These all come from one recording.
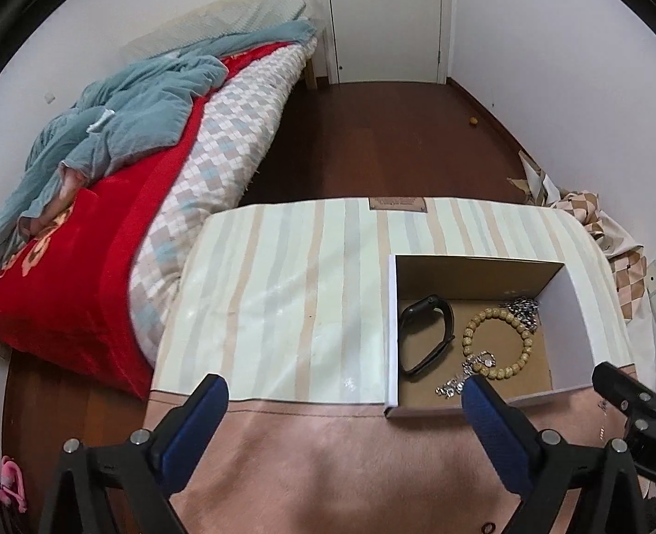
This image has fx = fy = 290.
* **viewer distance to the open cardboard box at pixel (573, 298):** 18.3cm
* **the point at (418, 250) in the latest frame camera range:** 31.0cm
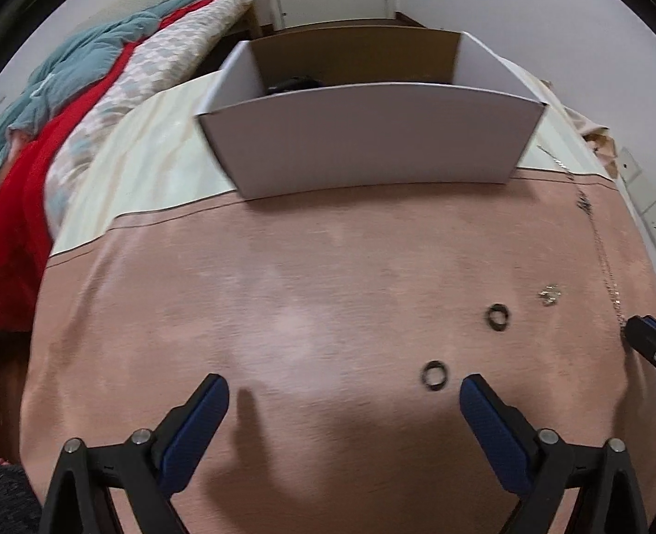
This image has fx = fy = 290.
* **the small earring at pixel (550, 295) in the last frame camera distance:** 12.5cm
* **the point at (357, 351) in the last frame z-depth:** 12.6cm
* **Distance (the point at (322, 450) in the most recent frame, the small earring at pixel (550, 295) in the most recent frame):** 14.7cm
